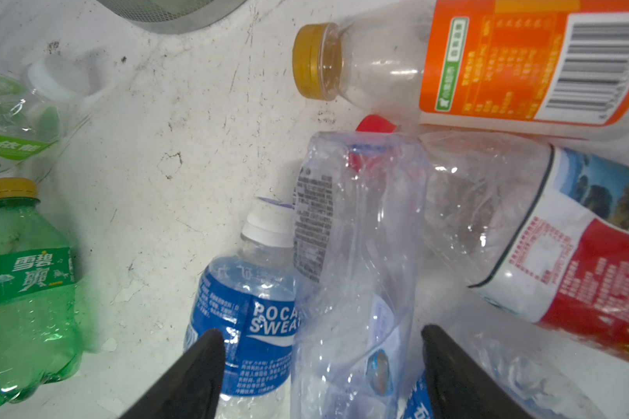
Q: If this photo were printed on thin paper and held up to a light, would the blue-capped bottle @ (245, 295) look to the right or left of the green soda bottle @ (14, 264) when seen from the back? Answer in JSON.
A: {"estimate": "left"}
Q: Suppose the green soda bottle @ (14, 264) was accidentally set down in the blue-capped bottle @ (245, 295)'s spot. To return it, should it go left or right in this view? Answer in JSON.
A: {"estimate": "left"}
